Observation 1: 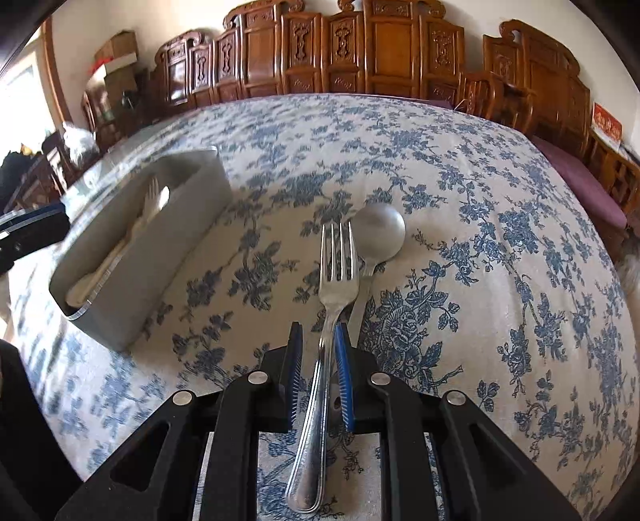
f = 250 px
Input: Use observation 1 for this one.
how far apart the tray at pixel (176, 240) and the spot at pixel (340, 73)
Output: 121.6cm.
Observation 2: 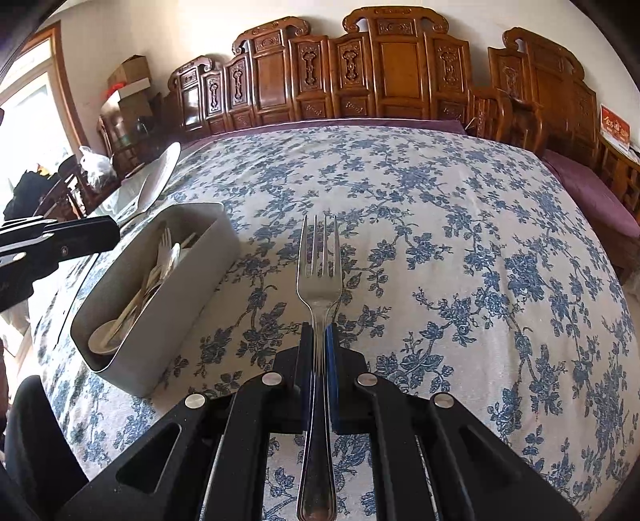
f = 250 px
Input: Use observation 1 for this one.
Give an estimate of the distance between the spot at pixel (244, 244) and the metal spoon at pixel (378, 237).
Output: 10.7cm.
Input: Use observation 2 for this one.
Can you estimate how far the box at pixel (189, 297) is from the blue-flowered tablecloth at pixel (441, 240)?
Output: 24.4cm.
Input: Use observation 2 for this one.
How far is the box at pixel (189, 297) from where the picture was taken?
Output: 19.3cm.
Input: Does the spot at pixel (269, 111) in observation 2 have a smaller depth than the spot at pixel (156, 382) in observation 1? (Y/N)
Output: N.
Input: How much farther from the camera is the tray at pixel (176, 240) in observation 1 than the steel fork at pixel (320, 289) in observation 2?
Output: 3.1cm.
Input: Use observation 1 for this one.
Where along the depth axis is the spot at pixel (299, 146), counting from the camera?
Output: 30.5cm.
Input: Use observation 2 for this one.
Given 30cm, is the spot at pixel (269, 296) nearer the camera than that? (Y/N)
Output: Y.
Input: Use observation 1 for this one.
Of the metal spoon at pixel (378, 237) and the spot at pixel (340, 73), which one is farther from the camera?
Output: The spot at pixel (340, 73).
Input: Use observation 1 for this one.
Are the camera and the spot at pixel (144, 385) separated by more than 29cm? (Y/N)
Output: N.
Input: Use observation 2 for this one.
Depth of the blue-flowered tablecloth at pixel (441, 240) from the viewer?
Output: 22.6cm.
